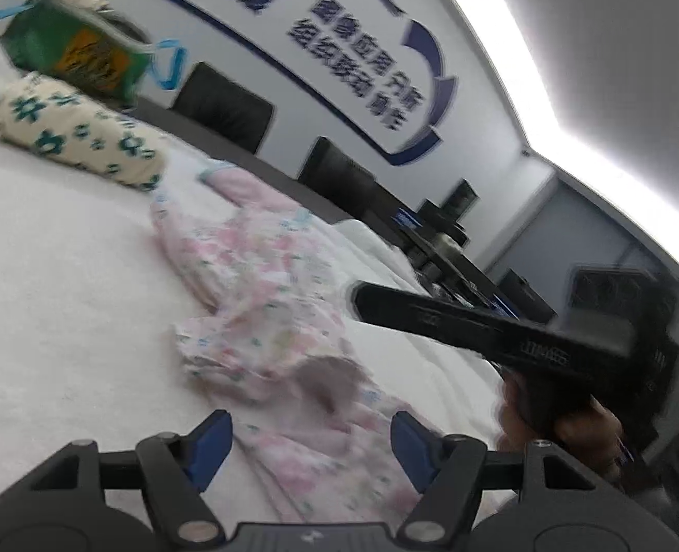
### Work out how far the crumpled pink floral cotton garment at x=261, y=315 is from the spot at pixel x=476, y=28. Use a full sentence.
The direct distance between the crumpled pink floral cotton garment at x=261, y=315 and the spot at pixel x=476, y=28 works out to 3.743 m.

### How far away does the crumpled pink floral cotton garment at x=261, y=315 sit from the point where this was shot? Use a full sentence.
The crumpled pink floral cotton garment at x=261, y=315 sits 0.200 m from the camera.

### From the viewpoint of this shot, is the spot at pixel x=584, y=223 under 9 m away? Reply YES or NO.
YES.

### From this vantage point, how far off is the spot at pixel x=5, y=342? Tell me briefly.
The depth of the spot at pixel x=5, y=342 is 0.119 m.

